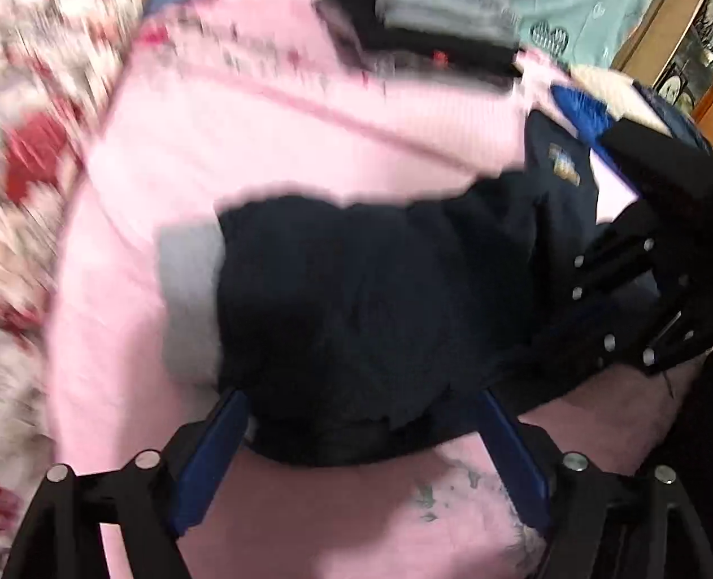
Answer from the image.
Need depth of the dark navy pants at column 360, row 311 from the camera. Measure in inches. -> 6.6 in, roughly.
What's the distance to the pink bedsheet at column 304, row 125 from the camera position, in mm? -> It's 294 mm away.
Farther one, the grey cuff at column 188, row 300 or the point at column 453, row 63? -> It's the point at column 453, row 63.
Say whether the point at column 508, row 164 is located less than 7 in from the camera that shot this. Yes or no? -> no
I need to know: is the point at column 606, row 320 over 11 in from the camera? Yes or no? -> no
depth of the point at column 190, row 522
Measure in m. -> I'd say 0.062 m.
